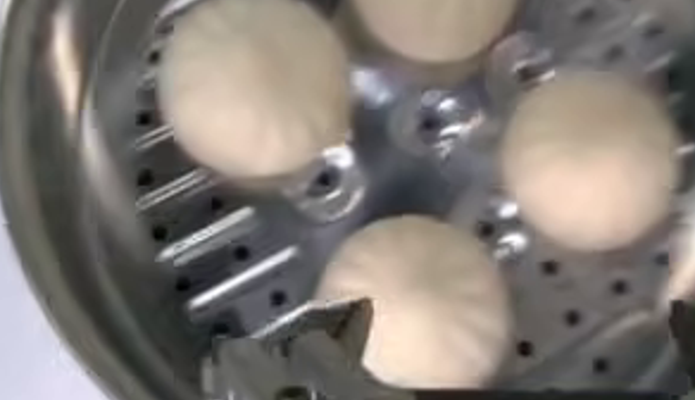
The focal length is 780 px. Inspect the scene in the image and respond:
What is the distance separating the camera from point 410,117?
0.340 metres

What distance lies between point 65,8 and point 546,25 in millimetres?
198

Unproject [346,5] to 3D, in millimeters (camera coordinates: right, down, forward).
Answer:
(0, -87, 350)

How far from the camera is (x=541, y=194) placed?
0.304 m

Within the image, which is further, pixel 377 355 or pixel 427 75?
pixel 427 75

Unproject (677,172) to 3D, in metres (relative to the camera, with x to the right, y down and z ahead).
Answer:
(0.136, -0.011, 0.307)

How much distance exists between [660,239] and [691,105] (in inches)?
2.38

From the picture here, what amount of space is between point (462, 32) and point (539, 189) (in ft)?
0.239

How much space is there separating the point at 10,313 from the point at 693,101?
0.384m

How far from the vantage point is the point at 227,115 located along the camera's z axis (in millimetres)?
302

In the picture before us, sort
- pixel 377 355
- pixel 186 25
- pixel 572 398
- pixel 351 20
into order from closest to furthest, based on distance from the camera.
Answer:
pixel 572 398, pixel 377 355, pixel 186 25, pixel 351 20

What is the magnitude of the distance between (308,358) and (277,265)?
156mm

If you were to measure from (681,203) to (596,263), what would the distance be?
0.045 meters

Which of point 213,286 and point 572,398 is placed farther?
point 213,286

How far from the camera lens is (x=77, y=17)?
0.313 metres

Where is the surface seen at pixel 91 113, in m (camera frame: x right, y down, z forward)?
(-0.099, -0.035, 0.329)

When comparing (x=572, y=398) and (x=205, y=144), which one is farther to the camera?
(x=205, y=144)

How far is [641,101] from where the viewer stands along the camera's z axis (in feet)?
0.992

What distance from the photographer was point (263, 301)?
0.326 m

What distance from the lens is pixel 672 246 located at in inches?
12.68

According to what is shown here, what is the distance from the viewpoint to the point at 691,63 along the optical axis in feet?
1.064

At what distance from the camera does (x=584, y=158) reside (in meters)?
0.292

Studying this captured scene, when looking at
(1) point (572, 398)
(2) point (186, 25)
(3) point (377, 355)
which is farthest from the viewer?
(2) point (186, 25)
